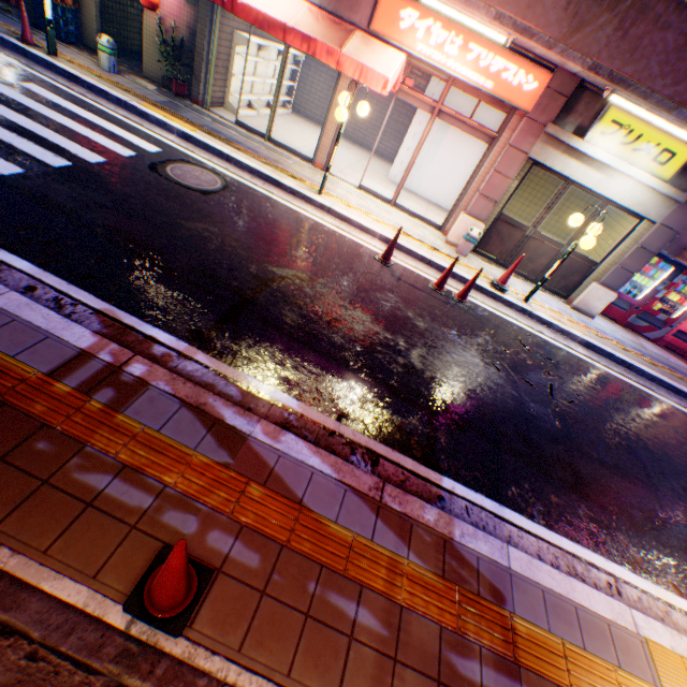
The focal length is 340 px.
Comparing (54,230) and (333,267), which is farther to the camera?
(333,267)

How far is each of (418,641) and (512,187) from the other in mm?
9371

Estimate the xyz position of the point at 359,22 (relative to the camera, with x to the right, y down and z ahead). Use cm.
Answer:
(35, -724, 773)

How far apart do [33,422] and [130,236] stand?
329 centimetres

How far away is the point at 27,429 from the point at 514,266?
8870mm

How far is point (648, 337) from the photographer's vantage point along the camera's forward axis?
33.2 feet

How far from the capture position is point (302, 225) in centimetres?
746

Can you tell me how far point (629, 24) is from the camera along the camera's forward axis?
594cm

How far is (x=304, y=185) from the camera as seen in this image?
344 inches

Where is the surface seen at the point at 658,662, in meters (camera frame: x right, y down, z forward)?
(2.87, 2.91, 3.13)

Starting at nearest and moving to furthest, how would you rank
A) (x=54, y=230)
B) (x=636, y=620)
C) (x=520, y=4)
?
(x=636, y=620) < (x=54, y=230) < (x=520, y=4)

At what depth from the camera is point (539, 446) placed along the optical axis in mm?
5086

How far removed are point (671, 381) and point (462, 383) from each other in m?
6.93

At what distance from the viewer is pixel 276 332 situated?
4711mm

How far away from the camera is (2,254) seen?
3.92m

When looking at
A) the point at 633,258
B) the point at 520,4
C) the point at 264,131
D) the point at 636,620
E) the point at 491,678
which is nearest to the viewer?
the point at 491,678

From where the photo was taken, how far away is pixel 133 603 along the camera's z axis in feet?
6.91

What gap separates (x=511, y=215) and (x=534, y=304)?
14.5 feet

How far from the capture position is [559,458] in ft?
16.6

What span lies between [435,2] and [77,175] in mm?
7436

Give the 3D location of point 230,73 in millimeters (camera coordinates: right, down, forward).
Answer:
(-3413, -8136, 10352)

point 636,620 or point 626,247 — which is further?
point 626,247

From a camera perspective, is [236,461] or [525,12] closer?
[236,461]
